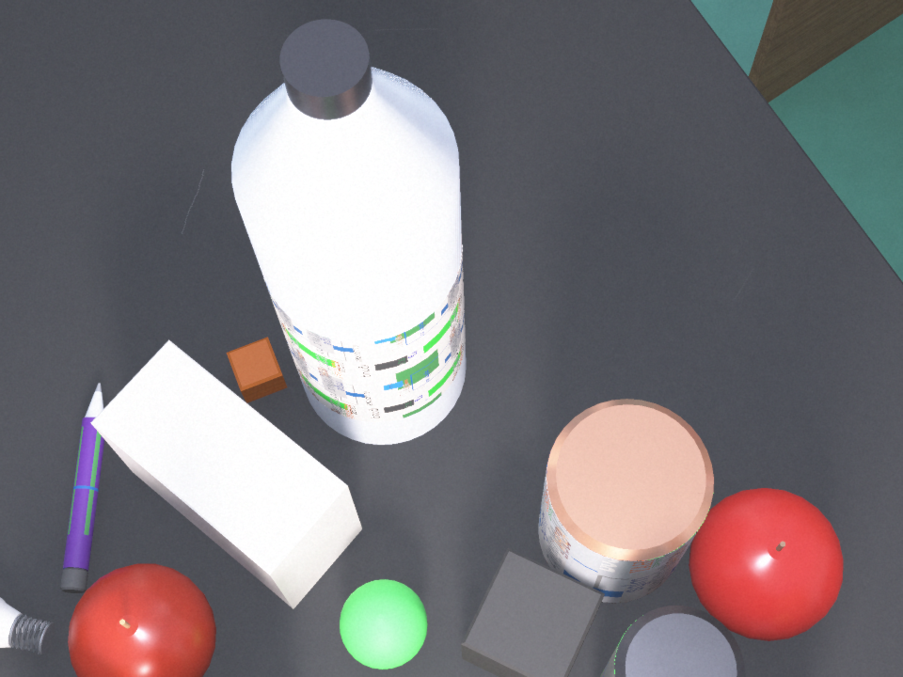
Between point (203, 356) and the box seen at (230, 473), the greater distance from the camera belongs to point (203, 356).
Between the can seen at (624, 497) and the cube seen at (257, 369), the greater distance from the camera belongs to the cube.
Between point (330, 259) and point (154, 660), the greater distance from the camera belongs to point (154, 660).
